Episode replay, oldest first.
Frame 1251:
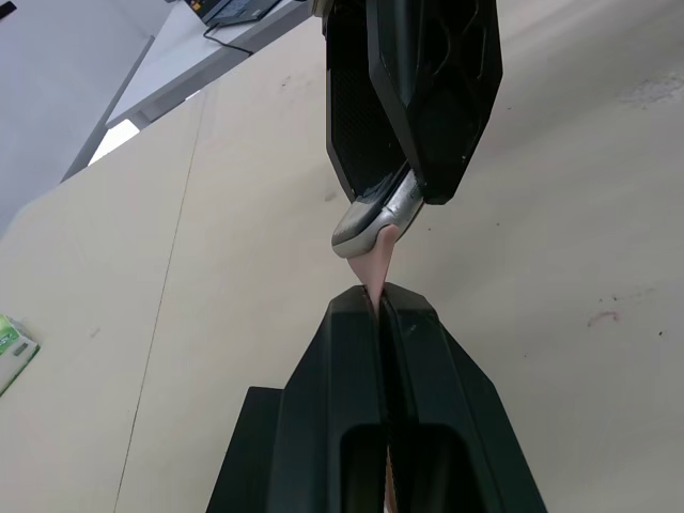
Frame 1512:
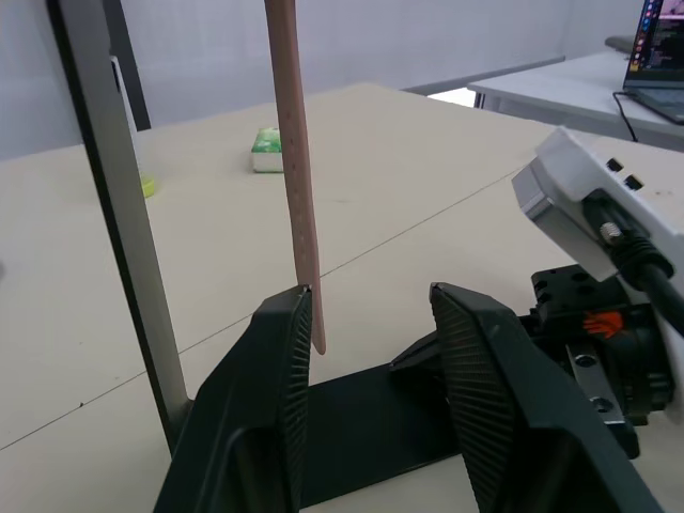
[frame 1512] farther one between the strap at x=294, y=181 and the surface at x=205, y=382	The strap at x=294, y=181.
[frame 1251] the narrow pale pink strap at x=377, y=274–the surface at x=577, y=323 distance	4 inches.
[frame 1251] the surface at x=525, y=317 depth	7 inches.
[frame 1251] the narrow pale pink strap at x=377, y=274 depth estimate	4 inches.
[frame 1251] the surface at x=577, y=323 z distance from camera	6 inches.
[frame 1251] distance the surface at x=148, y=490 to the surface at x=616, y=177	11 inches.
